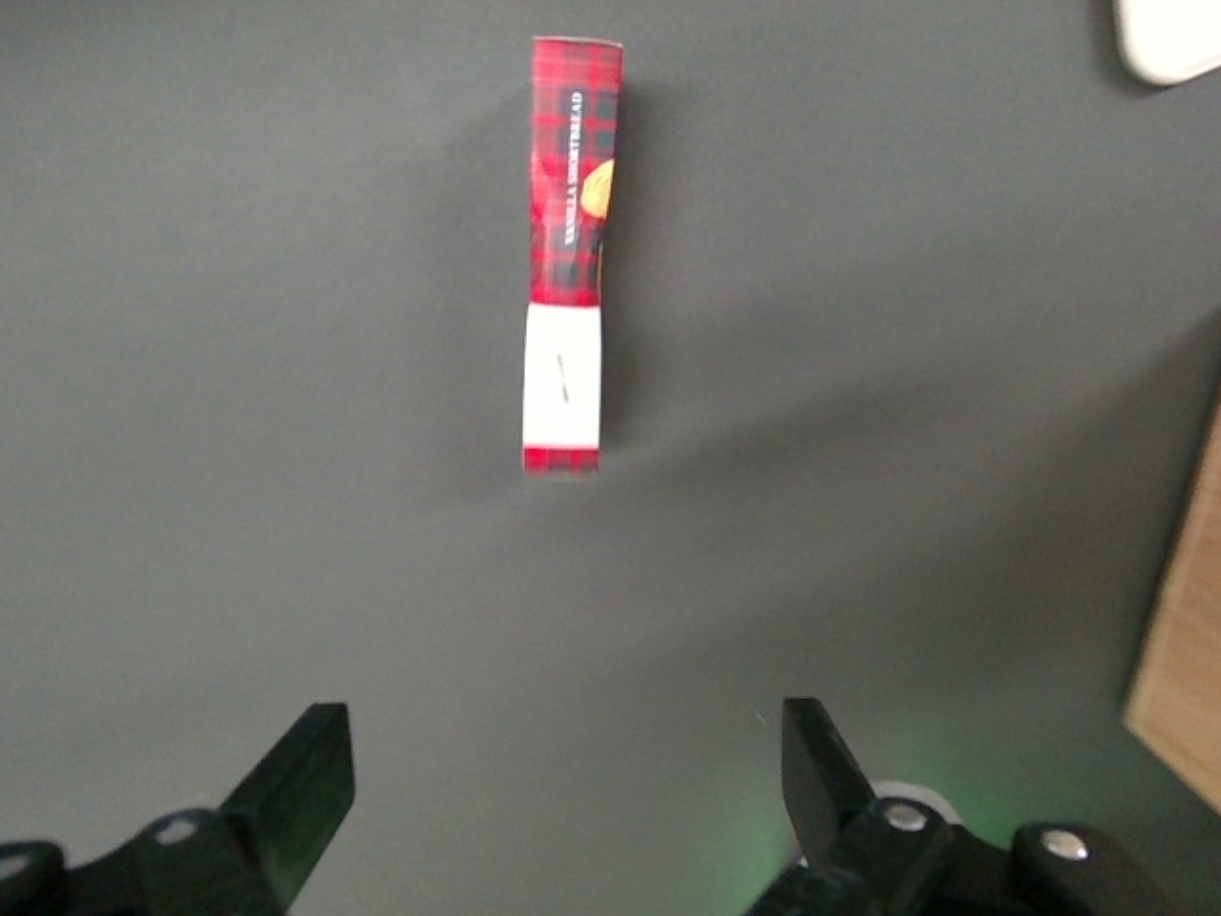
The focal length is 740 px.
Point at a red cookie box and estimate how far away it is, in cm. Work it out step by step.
Location: (569, 250)
Opposite edges: (566, 471), (577, 38)
Apparent size = sqrt((577 - 566)^2 + (471 - 38)^2) = 433 px
Physical size: about 20.7 cm
Distance from the camera = focal length * physical size / apparent size = 740 * 20.7 / 433 = 35.4 cm
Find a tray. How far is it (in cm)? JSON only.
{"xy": [1168, 39], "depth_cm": 43.3}
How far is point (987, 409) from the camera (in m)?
0.501
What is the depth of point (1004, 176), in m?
0.453
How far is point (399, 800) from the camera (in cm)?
57.6
